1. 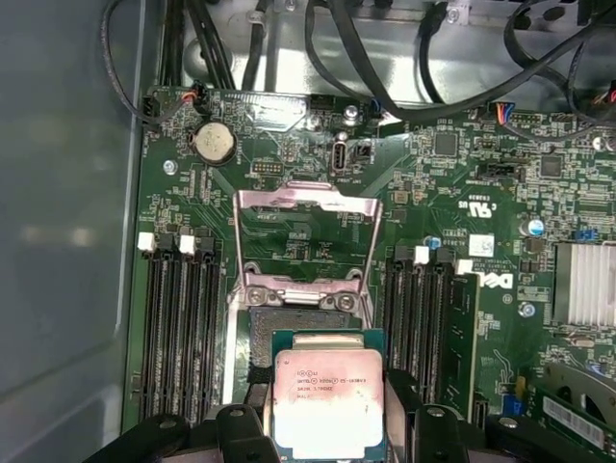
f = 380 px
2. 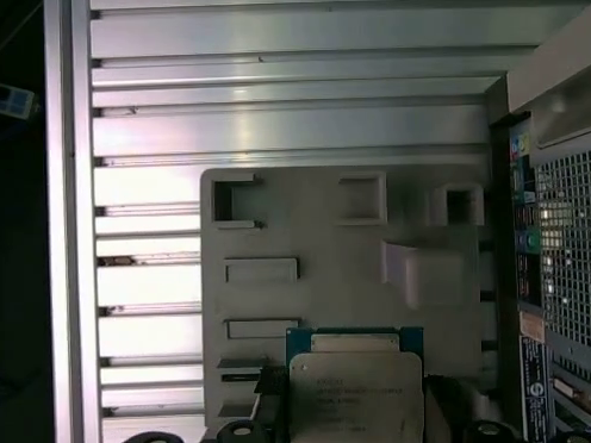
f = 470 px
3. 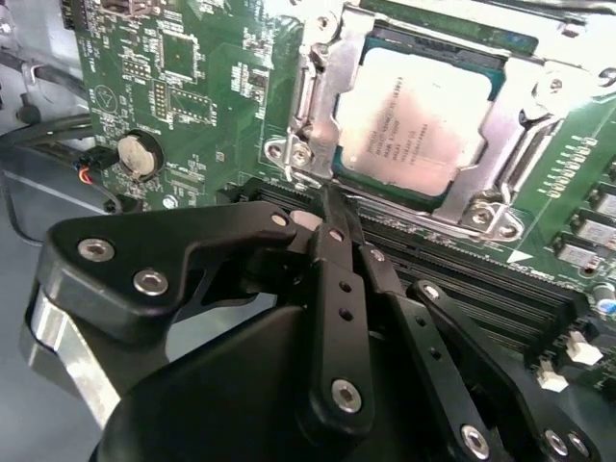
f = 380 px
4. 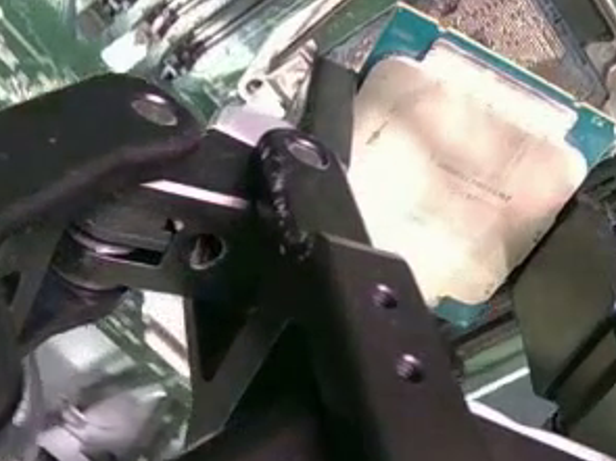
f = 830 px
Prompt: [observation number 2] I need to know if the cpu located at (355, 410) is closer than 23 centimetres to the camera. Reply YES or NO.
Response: YES

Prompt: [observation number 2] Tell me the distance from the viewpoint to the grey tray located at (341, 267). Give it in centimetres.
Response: 36.7 centimetres

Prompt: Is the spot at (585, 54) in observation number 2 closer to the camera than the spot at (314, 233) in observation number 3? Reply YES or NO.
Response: NO

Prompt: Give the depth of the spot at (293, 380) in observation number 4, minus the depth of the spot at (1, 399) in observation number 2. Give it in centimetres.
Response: -112.4 centimetres

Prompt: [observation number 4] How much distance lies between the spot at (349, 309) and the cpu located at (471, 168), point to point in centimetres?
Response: 6.8 centimetres

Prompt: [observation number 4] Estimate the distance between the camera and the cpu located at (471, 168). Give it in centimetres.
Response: 14.5 centimetres

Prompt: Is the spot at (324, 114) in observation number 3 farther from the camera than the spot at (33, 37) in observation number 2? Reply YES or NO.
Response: NO

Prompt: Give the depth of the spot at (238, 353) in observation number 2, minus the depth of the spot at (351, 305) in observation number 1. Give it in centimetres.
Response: 17.1 centimetres

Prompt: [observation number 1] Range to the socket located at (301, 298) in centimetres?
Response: 19.7 centimetres

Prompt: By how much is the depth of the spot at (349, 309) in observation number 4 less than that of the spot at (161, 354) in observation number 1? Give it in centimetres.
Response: 11.6 centimetres

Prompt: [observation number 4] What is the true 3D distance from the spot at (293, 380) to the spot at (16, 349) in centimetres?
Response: 3.2 centimetres

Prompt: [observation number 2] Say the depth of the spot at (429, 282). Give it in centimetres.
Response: 22.7 centimetres

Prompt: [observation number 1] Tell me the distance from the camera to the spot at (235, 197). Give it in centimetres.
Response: 19.8 centimetres

